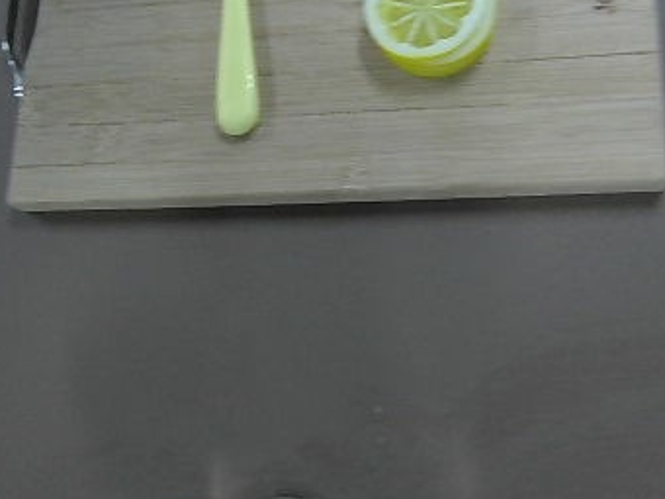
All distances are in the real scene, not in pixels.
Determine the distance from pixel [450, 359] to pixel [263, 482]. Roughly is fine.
105mm

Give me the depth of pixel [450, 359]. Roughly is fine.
428mm

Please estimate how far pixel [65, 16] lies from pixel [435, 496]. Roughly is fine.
314mm

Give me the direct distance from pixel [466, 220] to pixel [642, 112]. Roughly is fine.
96mm

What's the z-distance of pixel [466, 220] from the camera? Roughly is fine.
440mm

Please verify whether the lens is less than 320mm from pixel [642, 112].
No

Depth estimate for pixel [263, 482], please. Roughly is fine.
433mm

